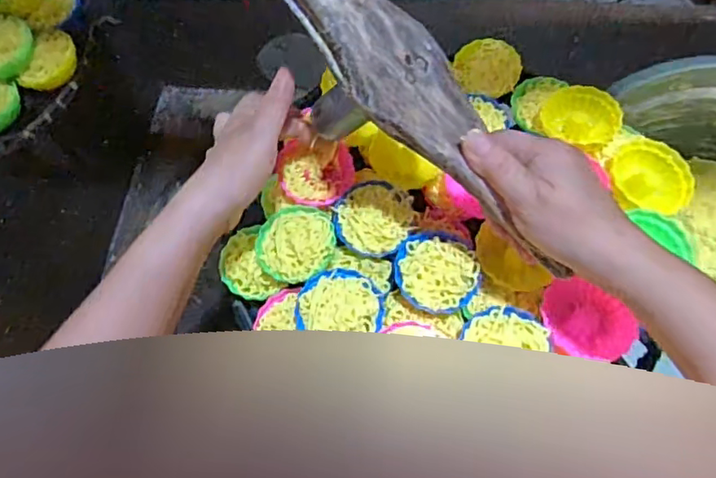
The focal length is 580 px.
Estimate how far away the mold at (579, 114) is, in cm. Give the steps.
Endpoints: (543, 101), (620, 131)
Actual size ≈ 6.9 cm
Apparent size = √((620 − 543)² + (131 − 101)²) = 83 px
Distance from the camera = focal length × actual size / apparent size = 580 × 6.9 / 83 = 48.2 cm
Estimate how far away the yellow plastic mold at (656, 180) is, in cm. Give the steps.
Endpoints: (610, 176), (693, 176)
Actual size ≈ 6.4 cm
Apparent size = 693 − 610 = 83 px
Distance from the camera = focal length × actual size / apparent size = 580 × 6.4 / 83 = 44.7 cm
